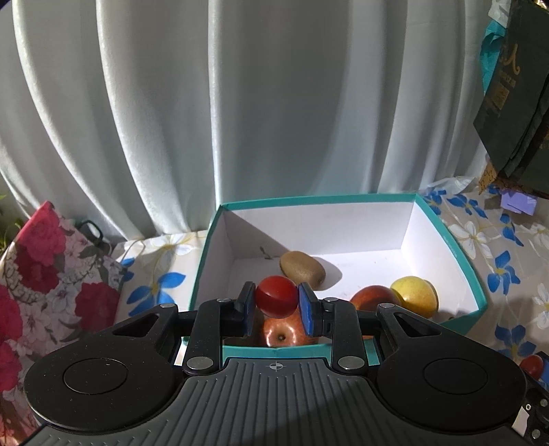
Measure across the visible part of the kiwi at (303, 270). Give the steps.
Actual size ≈ 6.9 cm
Opposite edges: (282, 254), (321, 284)
Size in pixels = √((321 - 282)² + (284 - 254)²) = 49 px
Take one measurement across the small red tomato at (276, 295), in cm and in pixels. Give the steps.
Actual size ≈ 2.5 cm
Opposite edges: (276, 275), (276, 318)
Size in pixels = 318 - 275 = 43 px
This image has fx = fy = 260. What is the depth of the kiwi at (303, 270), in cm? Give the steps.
Depth = focal length × actual size / size in pixels = 260 × 6.9 / 49 = 36.6 cm
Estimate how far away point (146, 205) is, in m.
0.416
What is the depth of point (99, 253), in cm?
35.3
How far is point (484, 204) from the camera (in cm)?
46.9
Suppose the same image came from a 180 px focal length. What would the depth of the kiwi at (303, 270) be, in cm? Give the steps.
Depth = focal length × actual size / size in pixels = 180 × 6.9 / 49 = 25.3 cm
